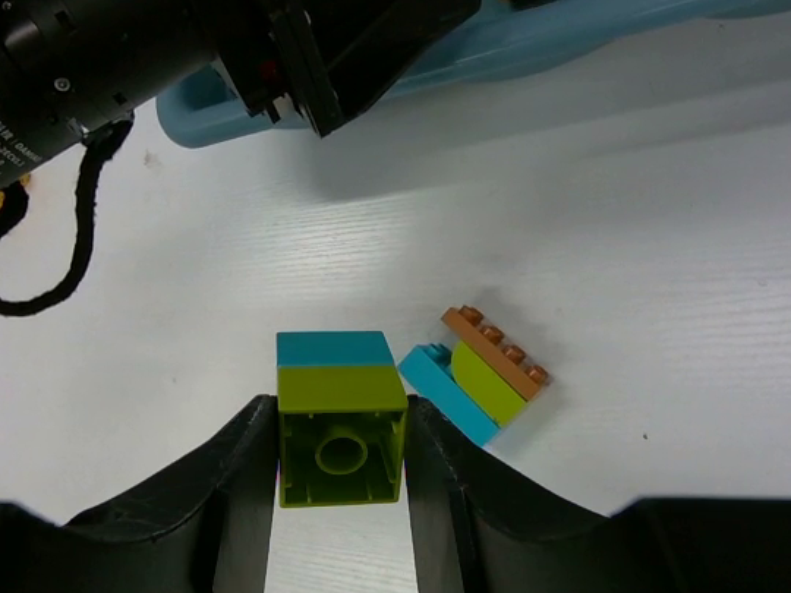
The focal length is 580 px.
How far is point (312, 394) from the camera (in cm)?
14.1
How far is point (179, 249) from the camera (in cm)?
44.1
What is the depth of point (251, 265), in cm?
40.9
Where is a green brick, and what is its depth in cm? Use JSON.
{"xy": [343, 415], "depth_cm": 14.4}
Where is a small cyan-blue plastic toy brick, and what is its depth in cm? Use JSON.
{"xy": [302, 349], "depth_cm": 16.0}
